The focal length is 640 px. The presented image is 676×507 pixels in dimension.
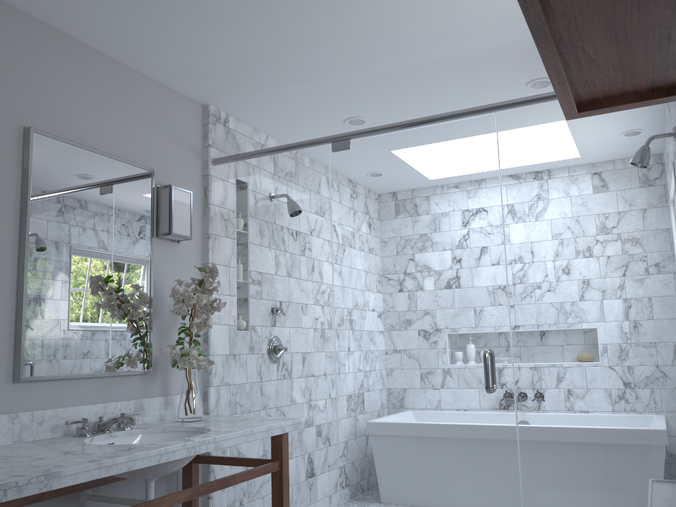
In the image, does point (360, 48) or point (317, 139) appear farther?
point (317, 139)

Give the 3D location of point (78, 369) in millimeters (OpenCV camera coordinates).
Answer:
(-1052, 472, 2559)

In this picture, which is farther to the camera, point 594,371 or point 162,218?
point 594,371

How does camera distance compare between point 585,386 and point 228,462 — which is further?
point 585,386

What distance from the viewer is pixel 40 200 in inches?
97.4

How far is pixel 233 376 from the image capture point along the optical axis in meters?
5.99

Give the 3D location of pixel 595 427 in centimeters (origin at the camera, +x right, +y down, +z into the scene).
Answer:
(216, 146, 534)

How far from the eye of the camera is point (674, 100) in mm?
1428

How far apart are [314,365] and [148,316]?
350cm

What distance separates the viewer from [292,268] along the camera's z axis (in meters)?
6.84

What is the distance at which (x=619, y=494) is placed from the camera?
5.15m

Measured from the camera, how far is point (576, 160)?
24.4ft

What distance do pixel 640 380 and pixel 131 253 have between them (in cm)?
520

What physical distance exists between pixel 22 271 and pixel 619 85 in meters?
2.10

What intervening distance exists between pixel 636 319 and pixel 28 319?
5843mm

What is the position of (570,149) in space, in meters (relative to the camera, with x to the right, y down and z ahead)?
(2.72, -1.22, 7.47)

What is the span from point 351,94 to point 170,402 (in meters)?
1.85

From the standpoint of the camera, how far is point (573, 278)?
6.78 metres

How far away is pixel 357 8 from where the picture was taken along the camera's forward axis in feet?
8.48

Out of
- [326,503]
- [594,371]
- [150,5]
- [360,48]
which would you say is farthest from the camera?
[594,371]

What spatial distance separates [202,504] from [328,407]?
304 cm

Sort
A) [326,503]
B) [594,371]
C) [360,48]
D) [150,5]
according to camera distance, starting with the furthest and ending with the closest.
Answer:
1. [594,371]
2. [326,503]
3. [360,48]
4. [150,5]

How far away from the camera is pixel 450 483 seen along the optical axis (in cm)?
550
